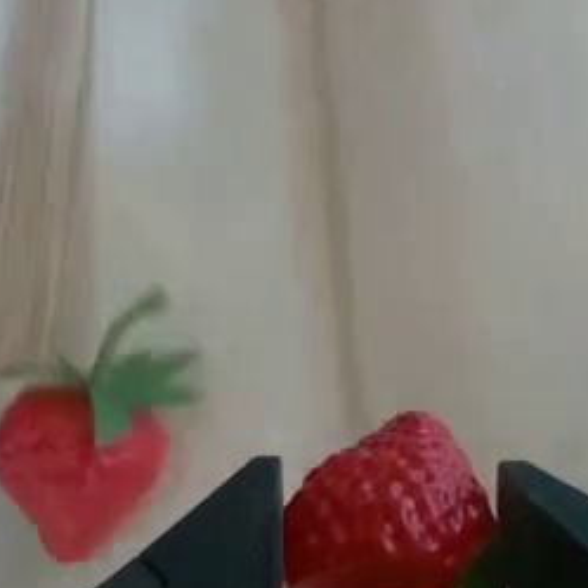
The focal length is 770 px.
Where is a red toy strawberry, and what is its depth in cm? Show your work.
Position in the image: (81, 435)
Edge pixels: (17, 504), (182, 374)
Size in pixels = √((182 − 17)² + (504 − 374)²) = 210 px
True size ≈ 4.3 cm
Distance from the camera = focal length × true size / size in pixels = 770 × 4.3 / 210 = 15.8 cm
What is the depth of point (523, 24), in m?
0.20
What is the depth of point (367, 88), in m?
0.19
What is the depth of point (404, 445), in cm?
10.7
